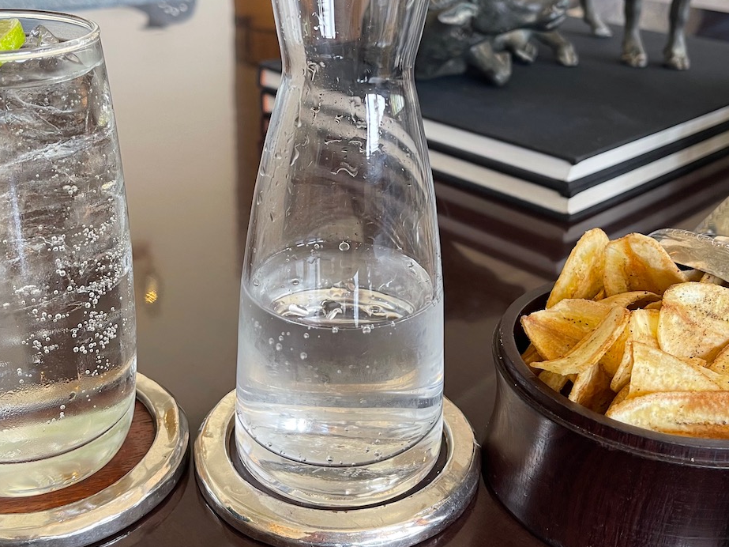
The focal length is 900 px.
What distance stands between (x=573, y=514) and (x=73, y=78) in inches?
9.1

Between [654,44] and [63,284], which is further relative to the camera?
[654,44]

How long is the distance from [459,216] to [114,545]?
0.37 meters

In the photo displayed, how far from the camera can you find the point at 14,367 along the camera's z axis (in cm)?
31

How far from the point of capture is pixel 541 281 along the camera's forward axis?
55cm

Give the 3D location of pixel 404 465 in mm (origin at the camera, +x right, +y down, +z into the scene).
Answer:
(16, 75, 354)

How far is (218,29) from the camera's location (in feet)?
3.62

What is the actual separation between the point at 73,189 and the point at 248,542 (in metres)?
0.14

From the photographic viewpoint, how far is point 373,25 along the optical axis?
0.31 metres

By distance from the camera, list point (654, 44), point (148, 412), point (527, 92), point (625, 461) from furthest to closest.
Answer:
1. point (654, 44)
2. point (527, 92)
3. point (148, 412)
4. point (625, 461)

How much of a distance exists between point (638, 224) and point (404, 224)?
34 centimetres

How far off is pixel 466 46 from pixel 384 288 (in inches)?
19.3

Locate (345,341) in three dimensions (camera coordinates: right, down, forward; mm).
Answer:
(-7, 24, 324)

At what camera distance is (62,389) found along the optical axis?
326mm

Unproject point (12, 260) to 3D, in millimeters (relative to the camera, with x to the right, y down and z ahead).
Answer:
(-119, -4, 300)

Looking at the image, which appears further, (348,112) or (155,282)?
(155,282)

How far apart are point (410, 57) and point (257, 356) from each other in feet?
0.41

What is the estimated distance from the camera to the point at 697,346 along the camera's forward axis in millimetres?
347

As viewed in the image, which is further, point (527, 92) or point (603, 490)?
point (527, 92)

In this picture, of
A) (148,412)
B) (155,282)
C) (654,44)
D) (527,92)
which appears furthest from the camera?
(654,44)

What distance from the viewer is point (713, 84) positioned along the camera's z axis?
0.83 metres

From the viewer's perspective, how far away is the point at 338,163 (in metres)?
0.33

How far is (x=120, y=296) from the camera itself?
0.34m
